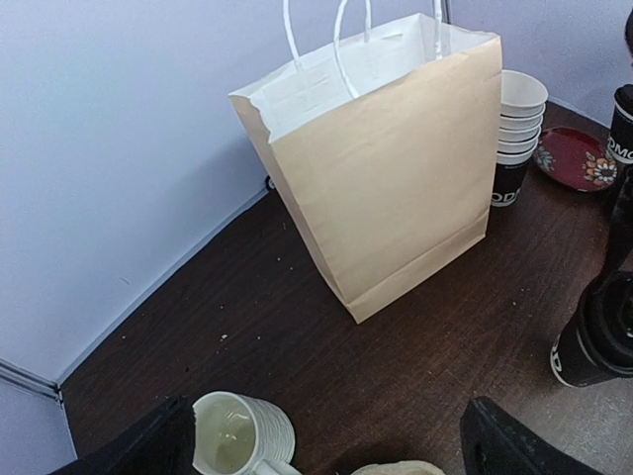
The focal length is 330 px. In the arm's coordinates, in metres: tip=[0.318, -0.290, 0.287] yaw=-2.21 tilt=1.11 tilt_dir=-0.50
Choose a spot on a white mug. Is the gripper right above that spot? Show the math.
White mug: at (244, 435)
Going straight down, the gripper lands at: (397, 452)
Offset right in the picture ~ -0.173 m
Offset up in the picture ~ 0.020 m
Picture right, in the arm's axes = (cos(yaw), sin(yaw)) = (cos(-2.21), sin(-2.21)) = (-0.597, -0.803)
Picture up, in the arm's axes = (-sin(yaw), cos(yaw)) = (0.803, -0.597)
Move = offset right * picture right + offset up * picture up = -0.173 * (-0.597, -0.803) + 0.020 * (0.803, -0.597) = (0.119, 0.127) m
Goal = tip + move = (0.318, -0.290) + (0.119, 0.127) = (0.437, -0.163) m
Distance to move = sqrt(0.119**2 + 0.127**2) = 0.174 m
Lined up (within 0.02 m)? 0.174 >= 0.02, so no
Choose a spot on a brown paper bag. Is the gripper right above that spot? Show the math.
Brown paper bag: at (372, 131)
Going straight down, the gripper lands at: (397, 452)
Offset right in the picture ~ 0.024 m, ignoring height (the point only appears left of the landing spot because of the viewpoint)
Offset up in the picture ~ 0.179 m
Picture right, in the arm's axes = (cos(yaw), sin(yaw)) = (cos(-2.21), sin(-2.21)) = (-0.597, -0.803)
Picture up, in the arm's axes = (-sin(yaw), cos(yaw)) = (0.803, -0.597)
Move = offset right * picture right + offset up * picture up = 0.024 * (-0.597, -0.803) + 0.179 * (0.803, -0.597) = (0.129, -0.126) m
Goal = tip + move = (0.318, -0.290) + (0.129, -0.126) = (0.447, -0.416) m
Distance to move = sqrt(0.129**2 + (-0.126)**2) = 0.180 m
Lined up (within 0.02 m)? 0.180 >= 0.02, so no
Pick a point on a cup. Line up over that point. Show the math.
Cup: at (510, 165)
Going straight down, the gripper lands at: (397, 452)
Offset right in the picture ~ 0.186 m
Offset up in the picture ~ 0.285 m
Picture right, in the arm's axes = (cos(yaw), sin(yaw)) = (cos(-2.21), sin(-2.21)) = (-0.597, -0.803)
Picture up, in the arm's axes = (-sin(yaw), cos(yaw)) = (0.803, -0.597)
Move = offset right * picture right + offset up * picture up = 0.186 * (-0.597, -0.803) + 0.285 * (0.803, -0.597) = (0.118, -0.320) m
Goal = tip + move = (0.318, -0.290) + (0.118, -0.320) = (0.436, -0.610) m
Distance to move = sqrt(0.118**2 + (-0.320)**2) = 0.341 m
Lined up before the move (within 0.02 m)? 0.341 >= 0.02, so no
